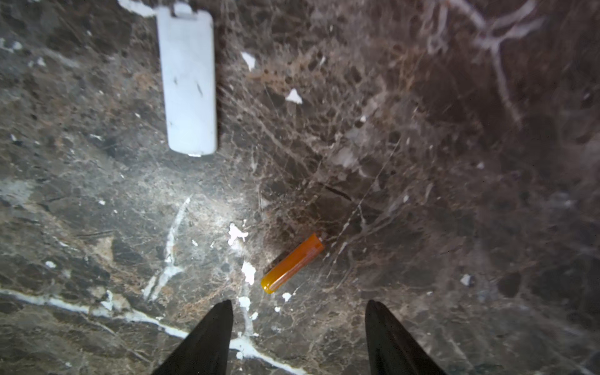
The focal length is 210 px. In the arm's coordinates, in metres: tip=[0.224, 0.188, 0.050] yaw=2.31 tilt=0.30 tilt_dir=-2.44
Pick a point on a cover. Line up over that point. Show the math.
Cover: at (189, 82)
Where the gripper would land: (294, 276)
Gap right in the picture ~ -0.051 m
Gap up in the picture ~ 0.100 m
Picture right, in the arm's axes = (cos(yaw), sin(yaw)) = (cos(2.31), sin(2.31)) = (-0.674, 0.739)
Picture up, in the arm's axes = (-sin(yaw), cos(yaw)) = (-0.739, -0.674)
Move = gap right * picture right + gap up * picture up = -0.051 * (-0.674, 0.739) + 0.100 * (-0.739, -0.674) = (-0.040, -0.105) m
Target = tip + move = (0.224, 0.188) + (-0.040, -0.105) = (0.184, 0.083) m
Distance to move = sqrt((-0.040)**2 + (-0.105)**2) = 0.112 m
Lined up before the move (within 0.02 m)? 0.112 >= 0.02, so no
